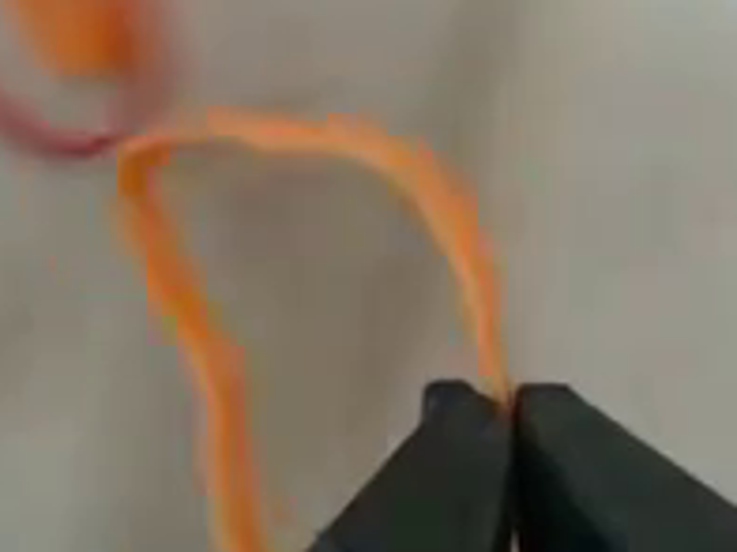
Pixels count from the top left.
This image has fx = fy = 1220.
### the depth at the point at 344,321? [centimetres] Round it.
15 centimetres.

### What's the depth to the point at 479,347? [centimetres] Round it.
14 centimetres.

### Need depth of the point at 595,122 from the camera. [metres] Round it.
0.14 metres.

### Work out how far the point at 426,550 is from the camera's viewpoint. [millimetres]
73 millimetres.

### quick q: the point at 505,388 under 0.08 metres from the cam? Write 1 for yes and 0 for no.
0

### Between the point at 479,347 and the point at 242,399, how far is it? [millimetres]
29 millimetres.

